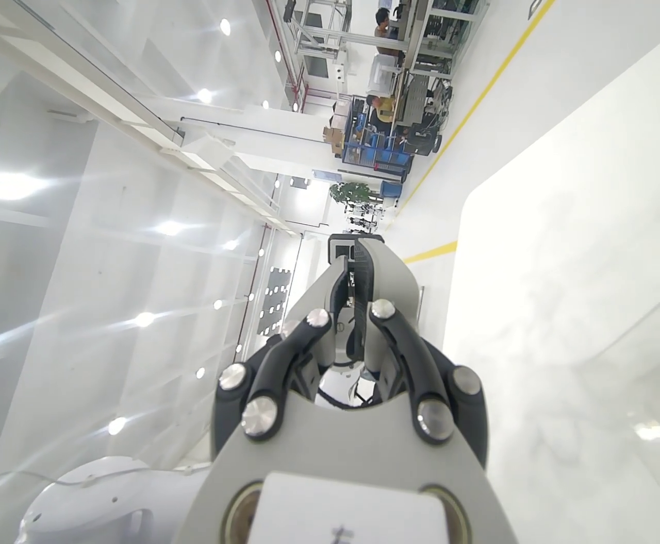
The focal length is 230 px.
Point x=478, y=238 lies at roughly 0.49 m from the camera.
Along the camera's viewing axis, point x=152, y=391 is 4.35 m out.
The segment joining point x=404, y=123 and point x=402, y=191 has a length of 1.88 m.
The distance between the lens and point x=243, y=204 is 6.29 m.
From where the picture was taken, point x=402, y=191 is about 5.35 m away.
Between point x=540, y=220 and point x=473, y=324, the lens is nearest to point x=540, y=220.
The depth of point x=404, y=123 is 3.59 m.
